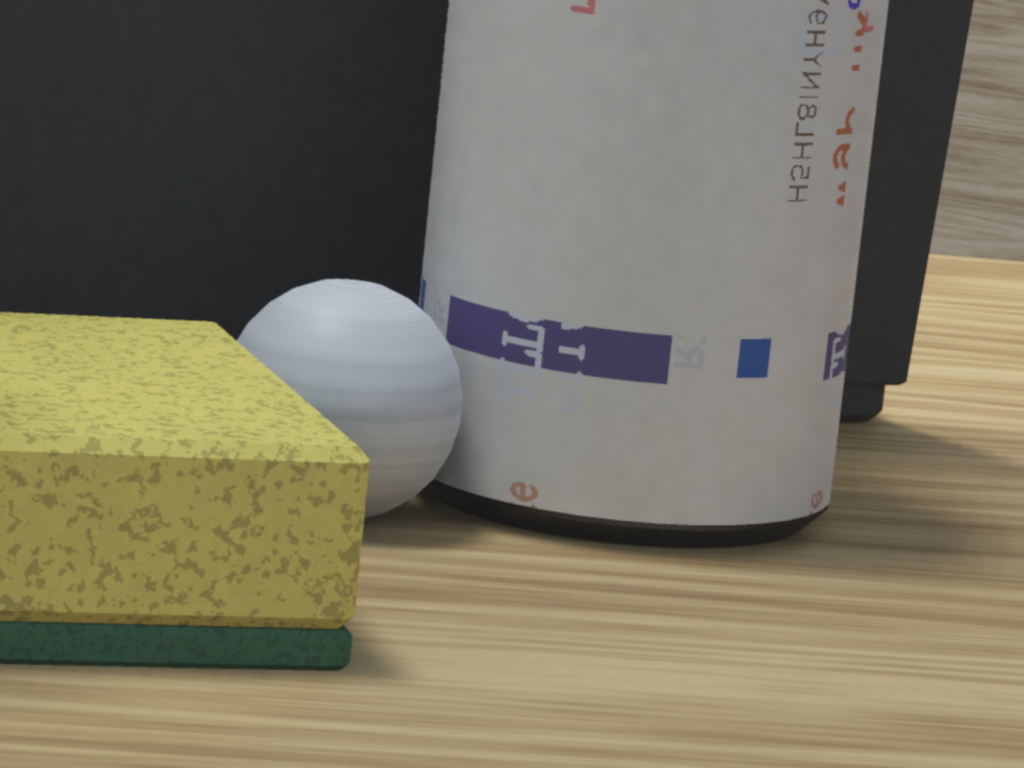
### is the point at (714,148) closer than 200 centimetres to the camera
Yes

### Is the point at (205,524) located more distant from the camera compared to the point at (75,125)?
No

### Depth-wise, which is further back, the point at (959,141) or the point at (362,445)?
point at (959,141)

